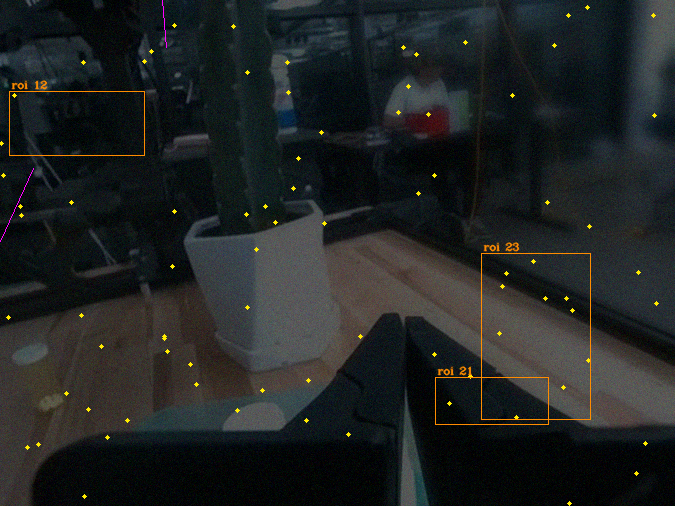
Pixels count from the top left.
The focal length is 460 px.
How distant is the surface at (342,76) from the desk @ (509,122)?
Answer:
1.4 m
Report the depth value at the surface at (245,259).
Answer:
0.4 m
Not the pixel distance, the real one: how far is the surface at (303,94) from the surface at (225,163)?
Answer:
3.3 m
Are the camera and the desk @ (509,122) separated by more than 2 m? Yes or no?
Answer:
yes
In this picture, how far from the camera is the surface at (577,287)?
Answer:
2.3 m
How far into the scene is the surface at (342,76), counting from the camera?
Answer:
3.5 m
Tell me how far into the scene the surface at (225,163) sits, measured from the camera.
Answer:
0.4 m
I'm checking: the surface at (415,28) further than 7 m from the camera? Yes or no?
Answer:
no
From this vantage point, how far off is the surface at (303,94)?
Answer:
3.5 m
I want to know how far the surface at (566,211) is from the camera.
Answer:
3.4 m
